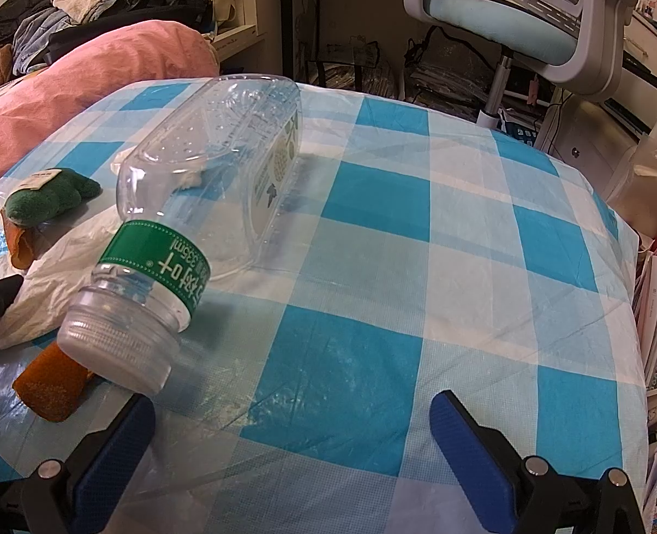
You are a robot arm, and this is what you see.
What's the distance between the spot at pixel x=240, y=502 and the spot at pixel x=452, y=359, in cm? Return JSON.

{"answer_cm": 9.3}

What's the distance between the spot at pixel x=54, y=80 and the spot at pixel x=510, y=290, in cm? Return JSON.

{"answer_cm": 50.7}

What's the distance between the spot at pixel x=29, y=419 and the spot at pixel x=435, y=106, in cm? Return JSON.

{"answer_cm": 125.9}

Which is farther out, the spot at pixel x=452, y=359 or the spot at pixel x=240, y=502? Return JSON.

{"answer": "spot at pixel x=452, y=359"}

Does the spot at pixel x=29, y=419 appear closer to the camera than the spot at pixel x=546, y=363 in this picture? Return JSON.

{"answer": true}

